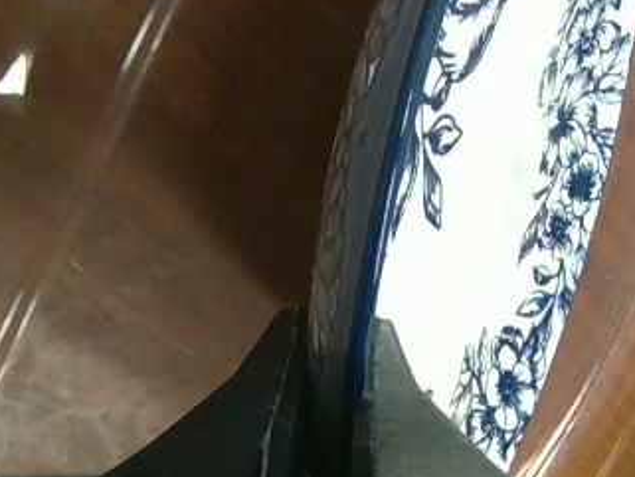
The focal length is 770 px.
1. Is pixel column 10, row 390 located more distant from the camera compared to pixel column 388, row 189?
yes
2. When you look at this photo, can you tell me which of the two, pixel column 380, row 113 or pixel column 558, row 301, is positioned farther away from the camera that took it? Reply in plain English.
Depth comparison of pixel column 380, row 113 and pixel column 558, row 301: the farther is pixel column 558, row 301.
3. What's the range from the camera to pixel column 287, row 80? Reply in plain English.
The z-distance from the camera to pixel column 287, row 80 is 22.9 cm.
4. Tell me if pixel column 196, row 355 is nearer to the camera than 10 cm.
no
